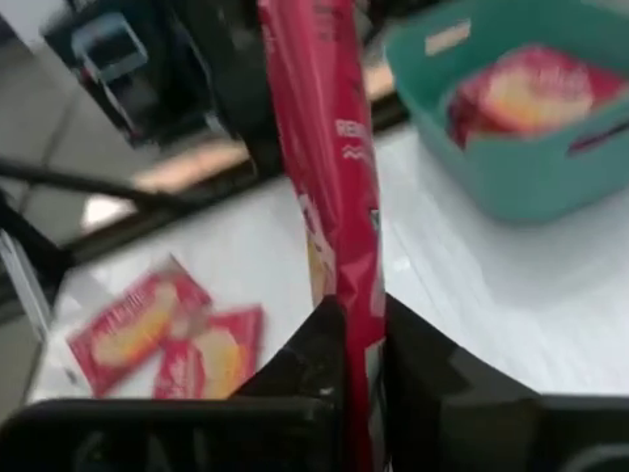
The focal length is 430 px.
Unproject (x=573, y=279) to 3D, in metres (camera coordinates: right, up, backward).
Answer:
(0.217, -0.037, -0.355)

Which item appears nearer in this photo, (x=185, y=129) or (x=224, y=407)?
(x=224, y=407)

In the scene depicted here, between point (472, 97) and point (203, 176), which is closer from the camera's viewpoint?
point (472, 97)

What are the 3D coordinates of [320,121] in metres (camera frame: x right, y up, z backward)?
(0.001, 0.024, -0.091)

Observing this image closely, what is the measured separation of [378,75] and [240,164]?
26.2cm

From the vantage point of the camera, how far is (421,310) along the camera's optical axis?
38.6 centimetres

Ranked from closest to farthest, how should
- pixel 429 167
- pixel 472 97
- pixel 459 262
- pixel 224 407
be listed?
pixel 224 407 < pixel 459 262 < pixel 472 97 < pixel 429 167

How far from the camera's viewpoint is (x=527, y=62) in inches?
17.49

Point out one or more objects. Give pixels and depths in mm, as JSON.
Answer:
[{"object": "packet", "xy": [328, 171], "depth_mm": 90}]

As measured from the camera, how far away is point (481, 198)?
1.358 ft

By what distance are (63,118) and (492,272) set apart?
3.982m

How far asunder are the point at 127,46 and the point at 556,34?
2.296 m

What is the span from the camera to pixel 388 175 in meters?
0.524

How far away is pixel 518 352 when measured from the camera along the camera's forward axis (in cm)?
33.3

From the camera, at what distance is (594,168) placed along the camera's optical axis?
0.356 m

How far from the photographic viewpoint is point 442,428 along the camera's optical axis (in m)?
0.057

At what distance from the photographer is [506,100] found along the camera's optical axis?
430 millimetres

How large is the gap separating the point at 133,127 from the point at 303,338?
2.798m
